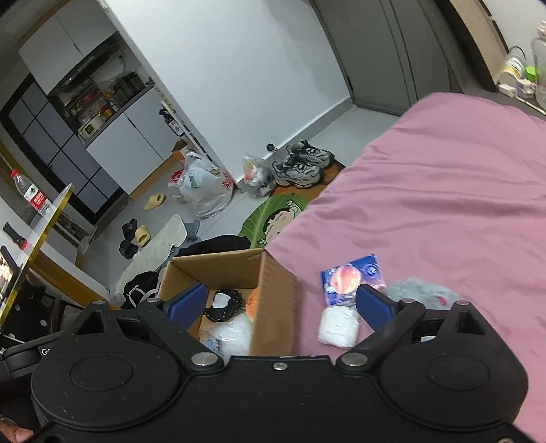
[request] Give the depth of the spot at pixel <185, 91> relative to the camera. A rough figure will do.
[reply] 0.96 metres
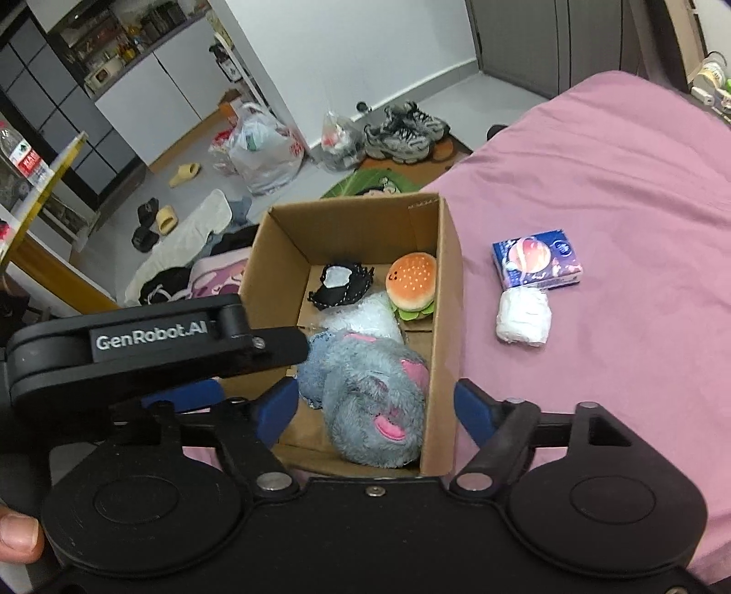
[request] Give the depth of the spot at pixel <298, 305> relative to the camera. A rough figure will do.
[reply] 0.33 metres
